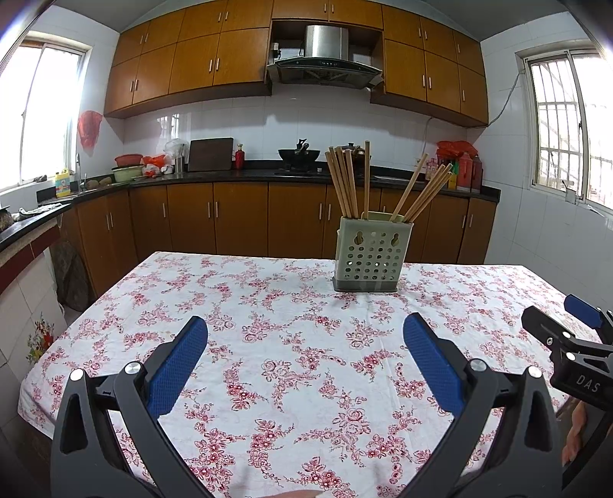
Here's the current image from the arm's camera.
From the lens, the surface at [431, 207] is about 5 ft away.
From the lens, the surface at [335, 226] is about 5 ft away.
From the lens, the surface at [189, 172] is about 6 ft away.
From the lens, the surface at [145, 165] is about 6 ft away.
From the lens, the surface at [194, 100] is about 5 ft away.
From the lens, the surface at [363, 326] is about 1 ft away.
